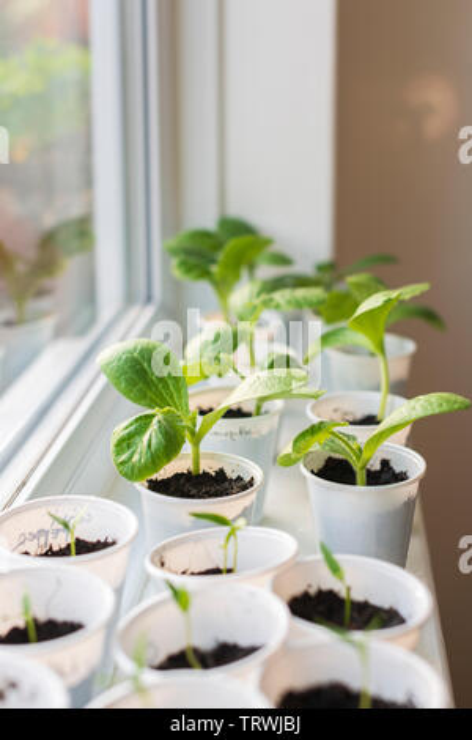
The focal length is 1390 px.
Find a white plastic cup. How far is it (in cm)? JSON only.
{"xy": [350, 673], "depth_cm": 59.1}
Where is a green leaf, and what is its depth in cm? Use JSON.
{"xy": [147, 373], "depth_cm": 74.9}
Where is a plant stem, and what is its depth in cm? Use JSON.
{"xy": [384, 384], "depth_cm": 87.4}
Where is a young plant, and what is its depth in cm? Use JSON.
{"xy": [173, 405], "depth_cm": 76.2}
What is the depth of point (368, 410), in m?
0.91
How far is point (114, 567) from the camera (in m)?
0.66
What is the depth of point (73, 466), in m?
0.82
